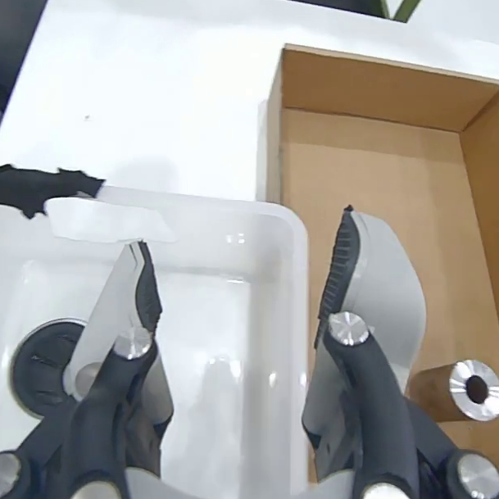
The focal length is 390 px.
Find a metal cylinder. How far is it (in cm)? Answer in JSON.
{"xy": [463, 389], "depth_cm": 25.0}
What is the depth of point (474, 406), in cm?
24.7
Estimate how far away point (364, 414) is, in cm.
7.2
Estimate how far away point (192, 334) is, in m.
0.29
